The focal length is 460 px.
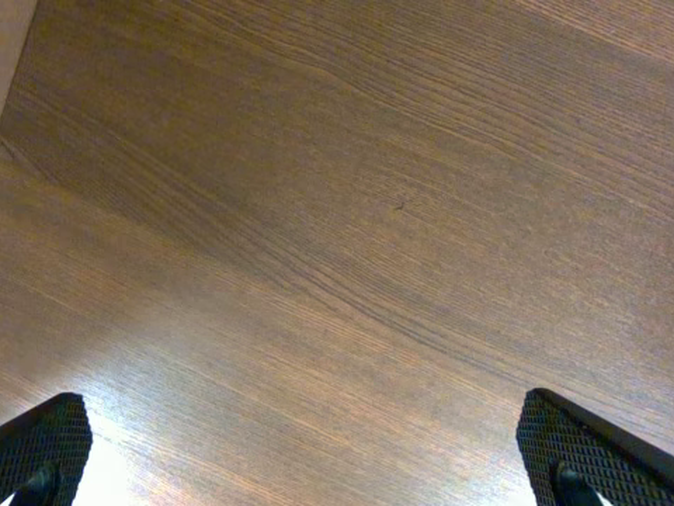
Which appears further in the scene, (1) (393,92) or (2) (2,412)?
(2) (2,412)

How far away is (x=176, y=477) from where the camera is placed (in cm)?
40.1

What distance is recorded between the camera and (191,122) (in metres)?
0.377

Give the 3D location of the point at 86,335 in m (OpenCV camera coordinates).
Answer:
(-0.227, 0.074, 0.397)

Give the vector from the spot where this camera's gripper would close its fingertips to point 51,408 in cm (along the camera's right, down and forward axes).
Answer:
(-4.5, -0.5, -1.5)

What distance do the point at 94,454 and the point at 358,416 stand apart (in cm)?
24.8

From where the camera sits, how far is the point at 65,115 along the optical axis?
15.10 inches

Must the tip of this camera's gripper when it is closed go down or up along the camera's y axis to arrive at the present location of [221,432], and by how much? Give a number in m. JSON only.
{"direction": "down", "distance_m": 0.124}

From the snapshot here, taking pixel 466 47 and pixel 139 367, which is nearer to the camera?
pixel 466 47

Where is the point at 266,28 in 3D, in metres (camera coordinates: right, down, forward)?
(-0.058, -0.183, 0.368)

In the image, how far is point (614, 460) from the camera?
70 mm

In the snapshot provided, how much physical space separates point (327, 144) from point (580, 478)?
32.2 cm

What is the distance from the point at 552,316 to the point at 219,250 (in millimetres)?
276

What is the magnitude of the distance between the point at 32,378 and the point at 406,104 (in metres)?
0.413

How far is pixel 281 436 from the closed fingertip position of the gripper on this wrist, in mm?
325

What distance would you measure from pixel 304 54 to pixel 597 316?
0.313 m

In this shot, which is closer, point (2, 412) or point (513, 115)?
point (513, 115)

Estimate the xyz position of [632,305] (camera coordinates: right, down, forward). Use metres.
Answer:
(0.229, 0.041, 0.367)

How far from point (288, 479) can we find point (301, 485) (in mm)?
12

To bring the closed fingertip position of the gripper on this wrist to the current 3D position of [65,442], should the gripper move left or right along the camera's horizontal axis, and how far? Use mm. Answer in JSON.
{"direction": "left", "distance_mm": 45}

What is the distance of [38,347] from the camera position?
40.1cm

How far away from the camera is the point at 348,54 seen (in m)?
0.366

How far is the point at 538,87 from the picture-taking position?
359 mm

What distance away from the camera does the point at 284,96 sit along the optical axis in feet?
1.218

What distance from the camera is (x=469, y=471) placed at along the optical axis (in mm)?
384
